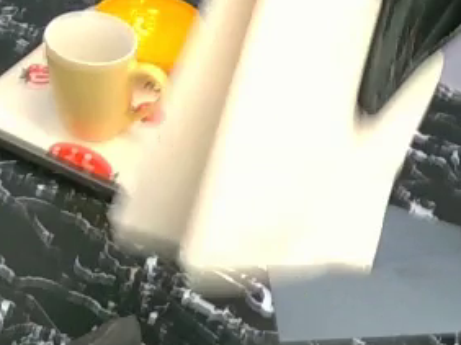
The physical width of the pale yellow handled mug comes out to 4 inches.
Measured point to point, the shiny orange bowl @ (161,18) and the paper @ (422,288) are 17 inches apart.
